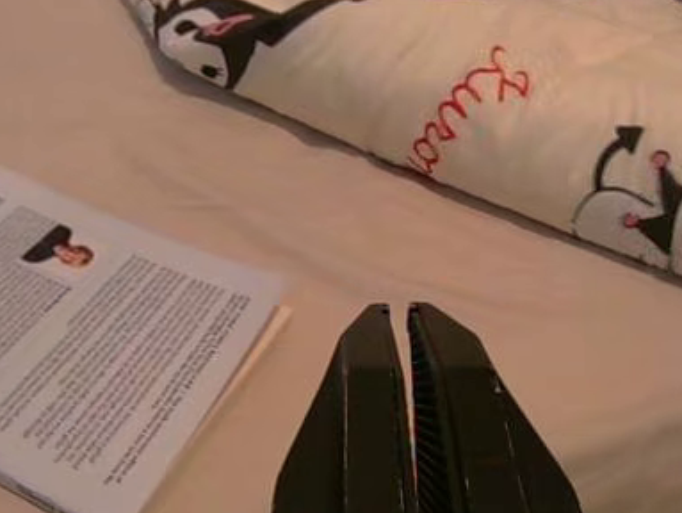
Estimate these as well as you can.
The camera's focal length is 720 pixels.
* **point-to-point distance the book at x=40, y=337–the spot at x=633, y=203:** 365 mm
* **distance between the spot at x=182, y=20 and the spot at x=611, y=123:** 340 mm
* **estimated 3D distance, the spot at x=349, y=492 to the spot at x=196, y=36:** 536 mm
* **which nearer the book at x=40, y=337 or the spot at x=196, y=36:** The book at x=40, y=337
